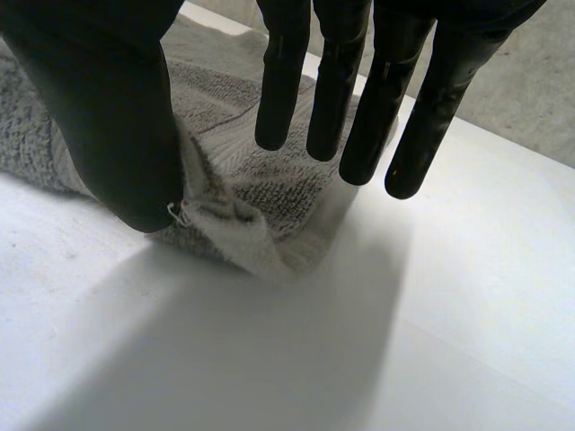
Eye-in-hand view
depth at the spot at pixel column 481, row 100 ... 56.8 cm.
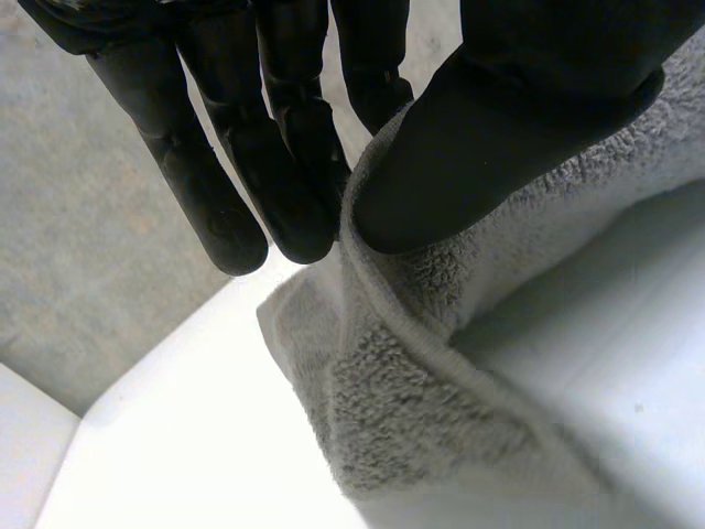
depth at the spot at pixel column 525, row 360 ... 19.0 cm.
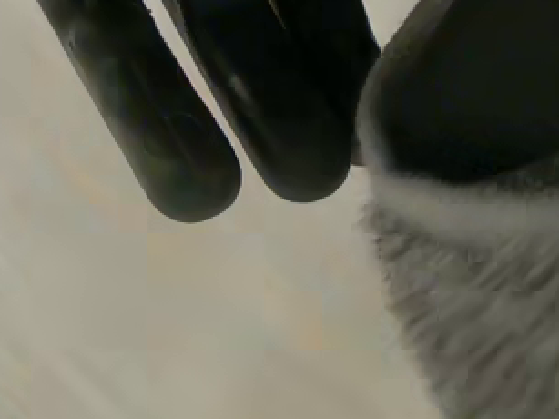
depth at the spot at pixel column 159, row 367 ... 50.2 cm.
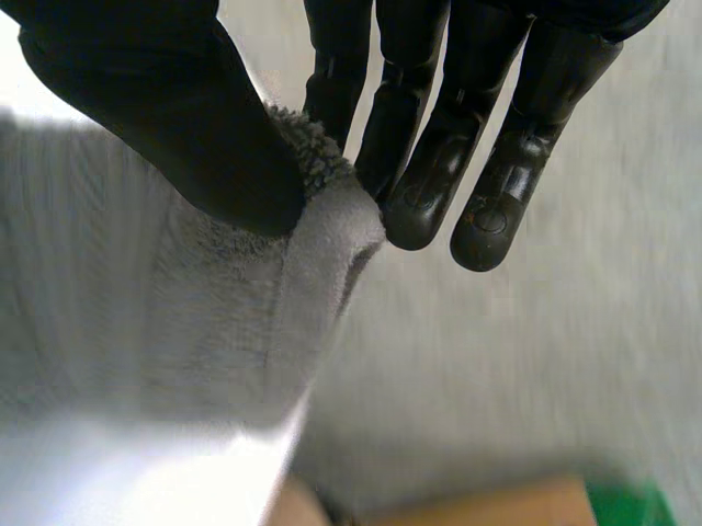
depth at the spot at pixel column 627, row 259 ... 55.9 cm.
